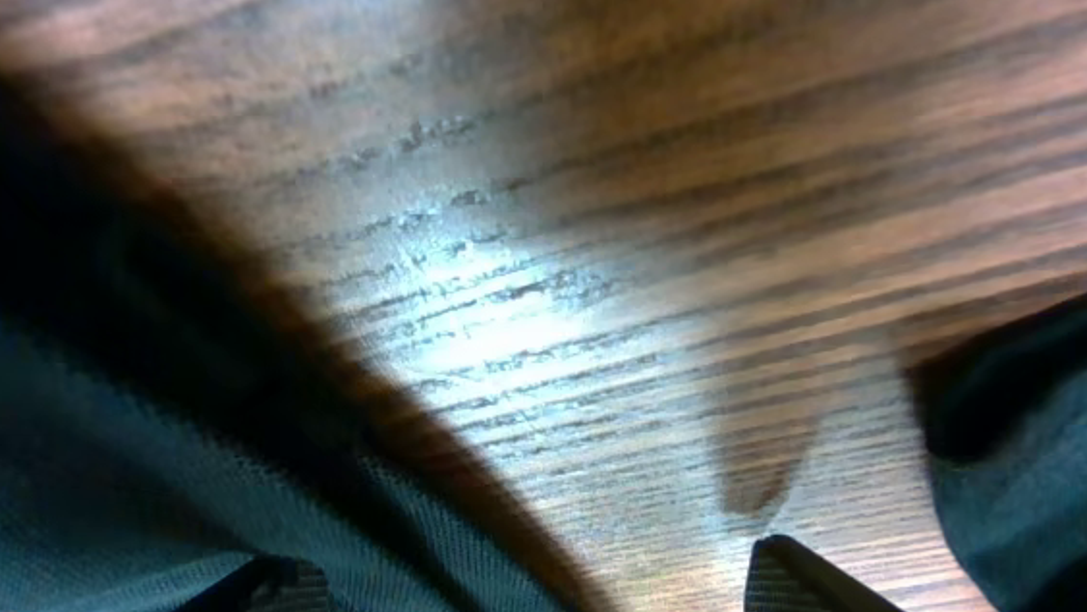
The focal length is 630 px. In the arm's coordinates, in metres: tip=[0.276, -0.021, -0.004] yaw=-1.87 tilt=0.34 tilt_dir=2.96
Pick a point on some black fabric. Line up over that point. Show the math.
Black fabric: at (149, 454)
Where the gripper would land: (534, 529)
Error right in the image ≈ -0.046 m
Error up in the image ≈ 0.029 m
Image right, in the arm's axes = (cos(yaw), sin(yaw)) = (cos(-1.87), sin(-1.87)) = (-0.295, -0.956)
Image up, in the arm's axes = (-sin(yaw), cos(yaw)) = (0.956, -0.295)
Move = error right × image right + error up × image up = -0.046 × (-0.295, -0.956) + 0.029 × (0.956, -0.295) = (0.041, 0.035) m
Goal = tip + move = (0.276, -0.021) + (0.041, 0.035) = (0.317, 0.014) m
Length of the move = √(0.041² + 0.035²) = 0.054 m
Already lined up (within 0.02 m)? 0.054 ≥ 0.02, so no
